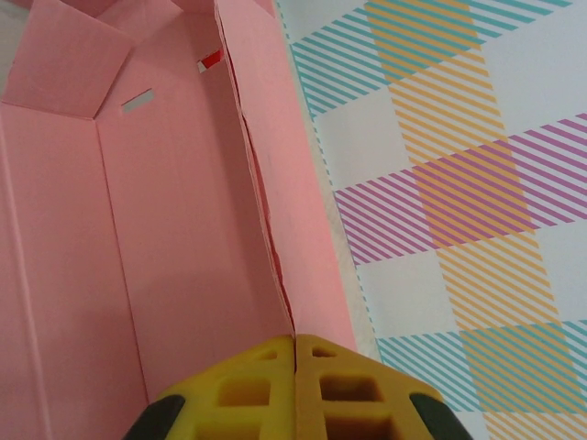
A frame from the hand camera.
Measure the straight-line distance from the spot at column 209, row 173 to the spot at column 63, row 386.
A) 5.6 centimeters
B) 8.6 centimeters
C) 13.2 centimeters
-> B) 8.6 centimeters
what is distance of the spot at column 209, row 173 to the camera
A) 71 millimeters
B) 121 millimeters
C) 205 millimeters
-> B) 121 millimeters
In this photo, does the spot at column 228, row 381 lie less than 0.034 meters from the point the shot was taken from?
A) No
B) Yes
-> A) No
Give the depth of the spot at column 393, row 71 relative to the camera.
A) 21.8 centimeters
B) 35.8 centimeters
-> B) 35.8 centimeters
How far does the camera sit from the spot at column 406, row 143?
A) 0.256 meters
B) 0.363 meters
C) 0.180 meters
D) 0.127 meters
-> B) 0.363 meters
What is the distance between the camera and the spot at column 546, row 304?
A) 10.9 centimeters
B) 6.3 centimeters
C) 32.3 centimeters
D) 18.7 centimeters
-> C) 32.3 centimeters
